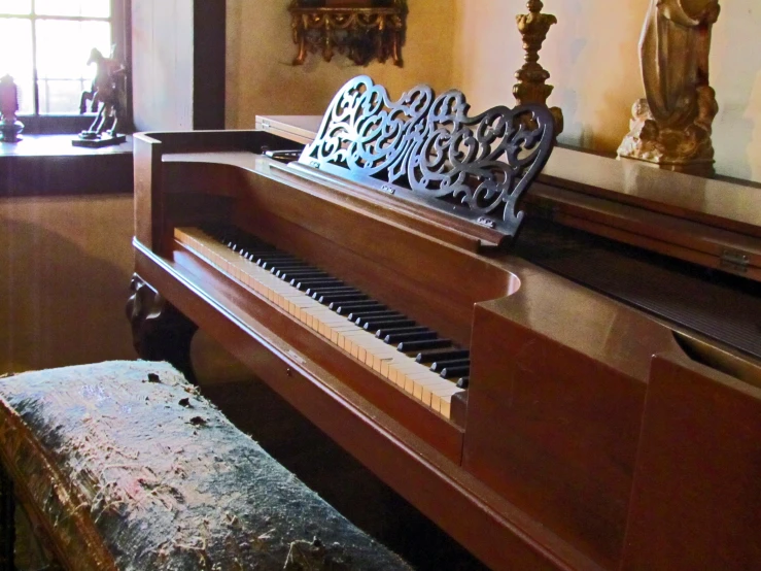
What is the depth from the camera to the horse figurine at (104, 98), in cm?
338.7
